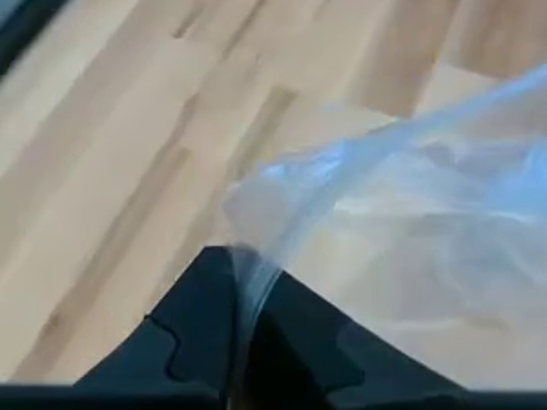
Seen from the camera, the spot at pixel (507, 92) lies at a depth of 38.9 cm.
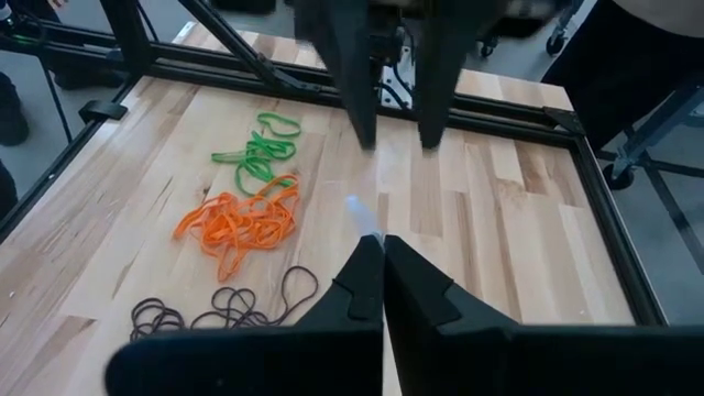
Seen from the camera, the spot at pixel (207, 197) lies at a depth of 44.9 cm.
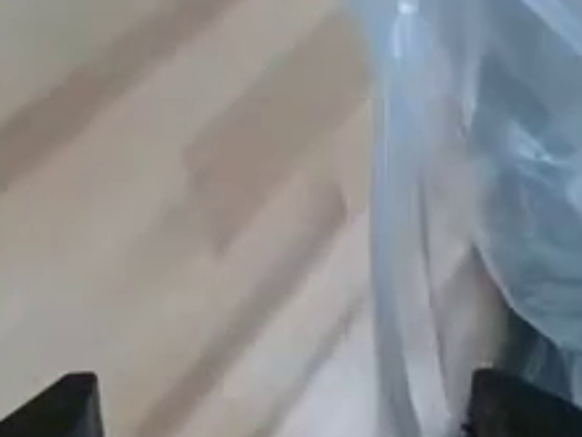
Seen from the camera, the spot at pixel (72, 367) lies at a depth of 25.1 cm.
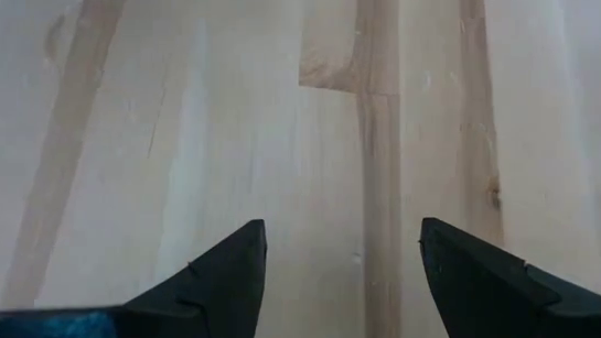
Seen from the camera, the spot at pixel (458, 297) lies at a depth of 8.2 cm.
